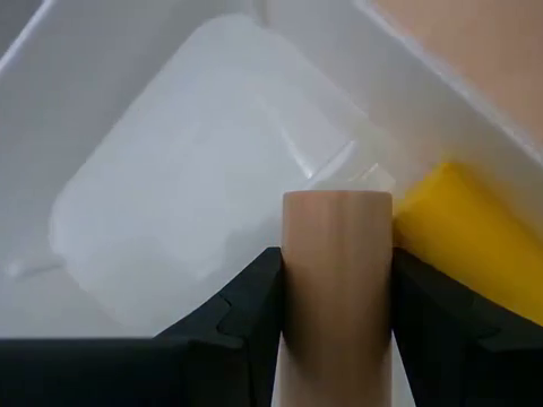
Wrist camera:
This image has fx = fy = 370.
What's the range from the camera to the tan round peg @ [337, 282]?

3.3 in

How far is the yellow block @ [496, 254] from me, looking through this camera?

3.7 in

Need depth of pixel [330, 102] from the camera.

5.0 in

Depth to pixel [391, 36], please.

4.8 in

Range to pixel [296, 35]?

5.1 in

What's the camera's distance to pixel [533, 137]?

4.5 in

